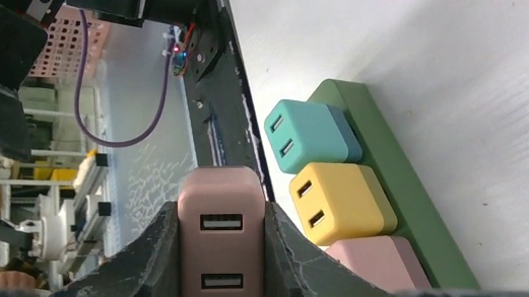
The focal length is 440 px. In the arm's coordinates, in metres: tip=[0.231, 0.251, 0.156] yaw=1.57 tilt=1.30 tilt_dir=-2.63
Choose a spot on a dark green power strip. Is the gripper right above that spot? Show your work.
Dark green power strip: pixel (345, 95)
Going straight down, the gripper lands at: (480, 209)
Gap right in the image ≈ -0.067 m
Gap up in the image ≈ 0.072 m
Image right, in the arm's axes = (cos(yaw), sin(yaw)) = (cos(1.57), sin(1.57)) = (0.001, 1.000)
Image up, in the arm's axes = (-sin(yaw), cos(yaw)) = (-1.000, 0.001)
Move = gap right × image right + gap up × image up = -0.067 × (0.001, 1.000) + 0.072 × (-1.000, 0.001) = (-0.072, -0.067) m
New position = tip + move = (0.231, 0.251) + (-0.072, -0.067) = (0.159, 0.184) m
Distance to move = √((-0.072)² + (-0.067)²) = 0.098 m
Lined up (within 0.02 m)? 0.098 ≥ 0.02, so no
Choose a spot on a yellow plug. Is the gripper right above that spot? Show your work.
Yellow plug: pixel (342, 205)
Going straight down, the gripper lands at: (480, 209)
Gap right in the image ≈ -0.029 m
Gap up in the image ≈ 0.003 m
Image right, in the arm's axes = (cos(yaw), sin(yaw)) = (cos(1.57), sin(1.57)) = (0.001, 1.000)
Image up, in the arm's axes = (-sin(yaw), cos(yaw)) = (-1.000, 0.001)
Move = gap right × image right + gap up × image up = -0.029 × (0.001, 1.000) + 0.003 × (-1.000, 0.001) = (-0.003, -0.029) m
New position = tip + move = (0.231, 0.251) + (-0.003, -0.029) = (0.228, 0.222) m
Distance to move = √((-0.003)² + (-0.029)²) = 0.029 m
Lined up (within 0.02 m)? 0.029 ≥ 0.02, so no
